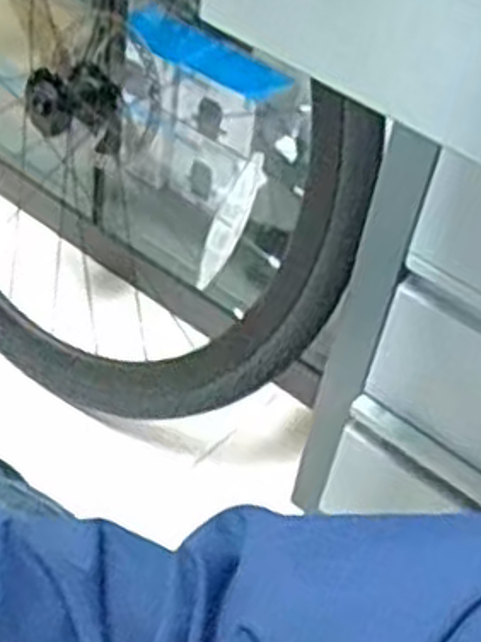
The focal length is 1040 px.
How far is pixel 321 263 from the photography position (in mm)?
924

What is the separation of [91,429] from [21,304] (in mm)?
167

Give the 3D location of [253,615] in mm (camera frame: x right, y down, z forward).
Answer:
(4, 93, 327)

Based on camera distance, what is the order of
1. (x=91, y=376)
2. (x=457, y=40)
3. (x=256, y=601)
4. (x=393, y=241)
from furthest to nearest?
(x=91, y=376) → (x=393, y=241) → (x=457, y=40) → (x=256, y=601)

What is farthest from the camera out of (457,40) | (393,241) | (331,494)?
(331,494)

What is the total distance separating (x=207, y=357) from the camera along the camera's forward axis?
3.338 feet

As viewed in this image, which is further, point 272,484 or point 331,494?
point 272,484

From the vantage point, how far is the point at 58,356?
45.32 inches

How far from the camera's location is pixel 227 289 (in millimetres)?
1211

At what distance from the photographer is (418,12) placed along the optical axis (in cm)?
38.3

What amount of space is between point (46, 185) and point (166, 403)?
368 mm

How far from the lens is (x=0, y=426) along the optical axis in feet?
3.874

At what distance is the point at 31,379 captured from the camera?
1.175 metres

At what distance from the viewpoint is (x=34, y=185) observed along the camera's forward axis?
1.293 m

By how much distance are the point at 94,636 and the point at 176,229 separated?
1.037 meters

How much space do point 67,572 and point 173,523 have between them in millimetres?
837

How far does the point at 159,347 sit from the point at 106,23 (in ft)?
1.056

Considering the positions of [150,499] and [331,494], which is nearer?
[331,494]

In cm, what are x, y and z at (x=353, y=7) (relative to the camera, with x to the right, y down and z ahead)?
(4.2, -11.7, 39.9)

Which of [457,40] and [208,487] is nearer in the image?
[457,40]

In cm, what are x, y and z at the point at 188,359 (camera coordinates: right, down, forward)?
(-5.2, 3.9, 103.2)

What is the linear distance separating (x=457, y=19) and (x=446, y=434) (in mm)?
581

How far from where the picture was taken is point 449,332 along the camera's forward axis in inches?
33.72
